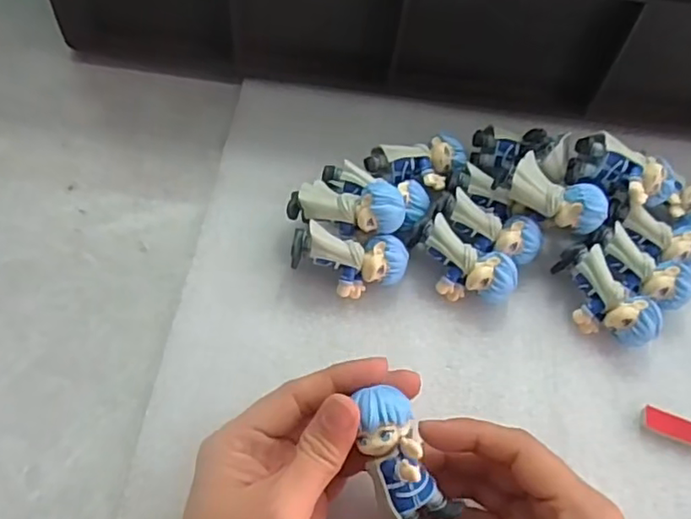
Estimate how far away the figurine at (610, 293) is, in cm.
33.6
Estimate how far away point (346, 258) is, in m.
0.319
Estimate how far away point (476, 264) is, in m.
0.325
